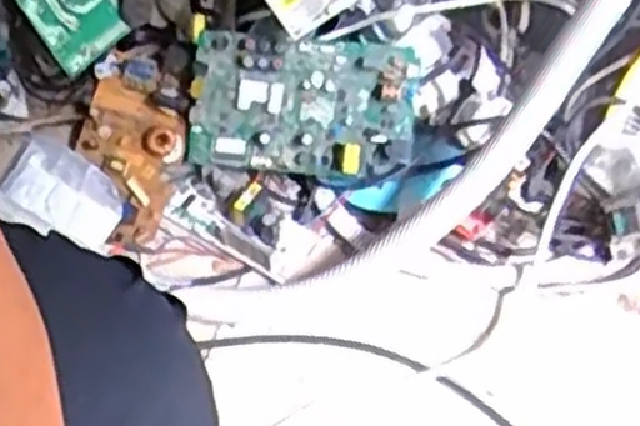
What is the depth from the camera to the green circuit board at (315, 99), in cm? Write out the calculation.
Opposite edges: (190, 102), (416, 117)
Physical size parallel to the image plane ≈ 21.6 cm
Size in pixels = √((416 − 190)² + (117 − 102)²) = 226 px
Focal length ≈ 980 px
Distance from the camera = focal length × physical size / size in pixels = 980 × 21.6 / 226 = 93.7 cm
